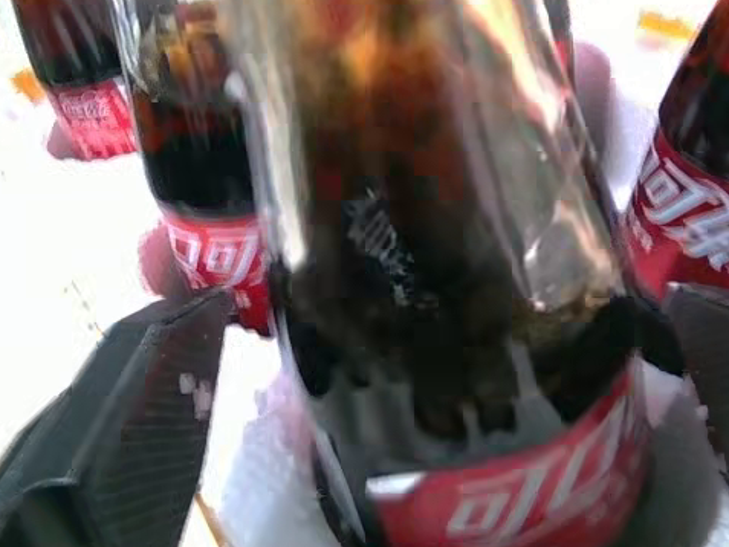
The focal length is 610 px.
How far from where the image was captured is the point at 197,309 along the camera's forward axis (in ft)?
0.276

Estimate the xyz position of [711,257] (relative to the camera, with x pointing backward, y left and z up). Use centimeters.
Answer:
(-13.2, -7.6, 0.4)

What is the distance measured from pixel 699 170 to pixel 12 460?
5.16 inches

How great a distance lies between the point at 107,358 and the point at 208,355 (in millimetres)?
17

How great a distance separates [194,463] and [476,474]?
0.037 metres

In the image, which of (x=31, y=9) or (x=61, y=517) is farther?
(x=31, y=9)

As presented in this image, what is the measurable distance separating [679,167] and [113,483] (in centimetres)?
12.4

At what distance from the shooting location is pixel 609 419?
0.086m

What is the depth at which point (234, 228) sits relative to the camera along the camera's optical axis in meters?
0.147

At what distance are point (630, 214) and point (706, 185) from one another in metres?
0.022

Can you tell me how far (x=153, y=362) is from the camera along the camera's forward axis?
0.070m

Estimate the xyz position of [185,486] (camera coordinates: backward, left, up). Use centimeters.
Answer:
(-7.7, 2.3, -2.7)

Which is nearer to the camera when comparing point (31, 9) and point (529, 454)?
point (529, 454)

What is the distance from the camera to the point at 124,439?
0.062m

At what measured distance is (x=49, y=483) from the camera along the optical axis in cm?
5.6

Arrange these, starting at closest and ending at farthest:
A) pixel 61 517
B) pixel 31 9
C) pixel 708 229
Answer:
pixel 61 517, pixel 708 229, pixel 31 9

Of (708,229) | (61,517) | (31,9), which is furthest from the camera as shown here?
(31,9)

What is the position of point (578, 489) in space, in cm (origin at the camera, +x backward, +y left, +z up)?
(-8.6, -3.0, -3.1)

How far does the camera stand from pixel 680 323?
90mm

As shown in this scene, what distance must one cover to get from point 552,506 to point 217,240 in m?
0.098

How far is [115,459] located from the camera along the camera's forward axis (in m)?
0.060

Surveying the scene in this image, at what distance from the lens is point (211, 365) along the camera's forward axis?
86 mm
